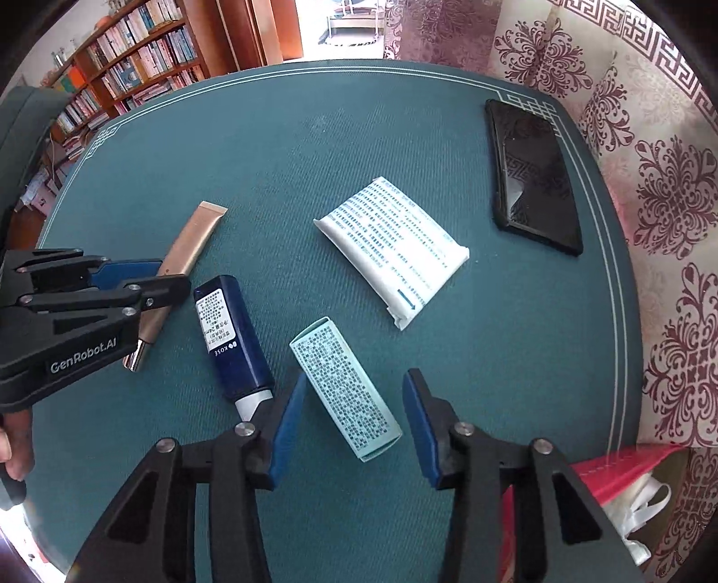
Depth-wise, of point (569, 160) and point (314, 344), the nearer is point (314, 344).
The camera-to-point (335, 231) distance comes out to 14.3 centimeters.
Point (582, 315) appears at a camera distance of 13.9 centimeters.
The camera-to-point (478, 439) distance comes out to 6.9 centimeters.
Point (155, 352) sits 14.5 centimeters from the camera.
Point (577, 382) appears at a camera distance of 12.7 centimeters.
